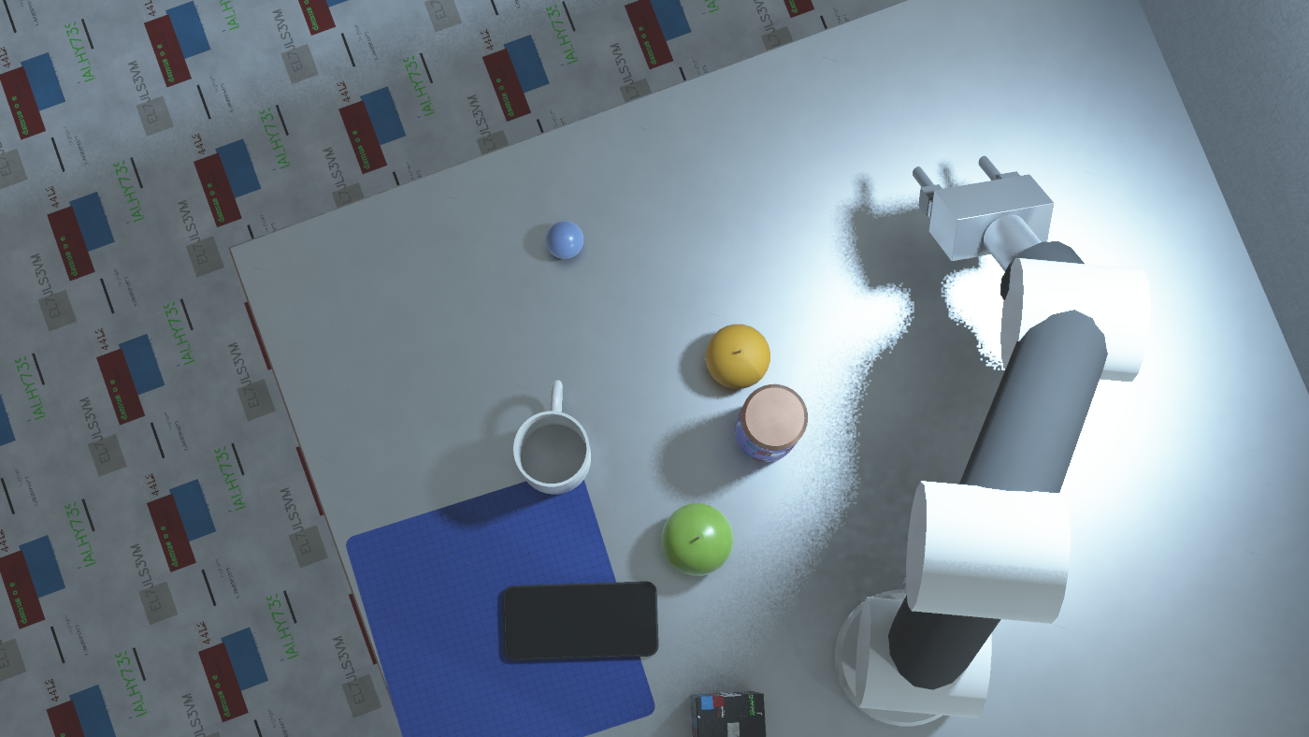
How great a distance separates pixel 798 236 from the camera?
2100 millimetres

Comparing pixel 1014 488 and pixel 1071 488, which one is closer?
pixel 1014 488

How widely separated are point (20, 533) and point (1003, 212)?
1585 mm

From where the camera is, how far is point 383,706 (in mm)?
2791

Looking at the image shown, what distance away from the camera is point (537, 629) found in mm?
2028

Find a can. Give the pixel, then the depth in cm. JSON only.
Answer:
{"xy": [770, 423], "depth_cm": 194.8}

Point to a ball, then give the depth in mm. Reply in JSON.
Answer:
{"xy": [564, 239], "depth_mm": 2056}

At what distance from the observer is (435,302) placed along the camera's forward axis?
2084mm

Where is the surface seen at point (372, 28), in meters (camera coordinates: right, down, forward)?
(-0.417, -0.503, 2.935)

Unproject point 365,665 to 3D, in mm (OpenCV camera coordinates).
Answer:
(-408, 419, 2799)

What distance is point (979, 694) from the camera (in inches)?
72.76

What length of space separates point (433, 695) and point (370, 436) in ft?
0.901

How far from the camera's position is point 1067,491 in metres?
2.065

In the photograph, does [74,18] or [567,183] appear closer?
[567,183]

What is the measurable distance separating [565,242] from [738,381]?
0.756 feet

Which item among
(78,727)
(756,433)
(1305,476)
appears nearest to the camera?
(756,433)

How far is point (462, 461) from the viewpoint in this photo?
2.060 m

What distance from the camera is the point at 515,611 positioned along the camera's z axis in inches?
79.92

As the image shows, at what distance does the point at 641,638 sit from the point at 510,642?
0.135m
